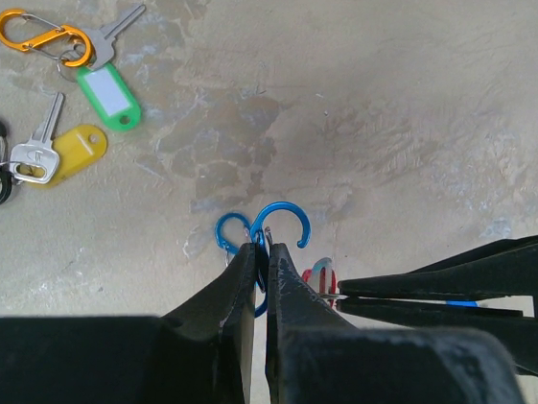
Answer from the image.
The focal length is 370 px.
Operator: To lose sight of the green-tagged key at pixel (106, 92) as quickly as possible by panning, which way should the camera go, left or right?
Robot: Right
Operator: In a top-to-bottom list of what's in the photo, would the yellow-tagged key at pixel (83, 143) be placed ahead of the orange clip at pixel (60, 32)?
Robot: No
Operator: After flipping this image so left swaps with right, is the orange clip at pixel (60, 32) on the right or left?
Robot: Right
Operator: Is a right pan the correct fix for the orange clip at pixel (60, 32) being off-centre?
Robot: No
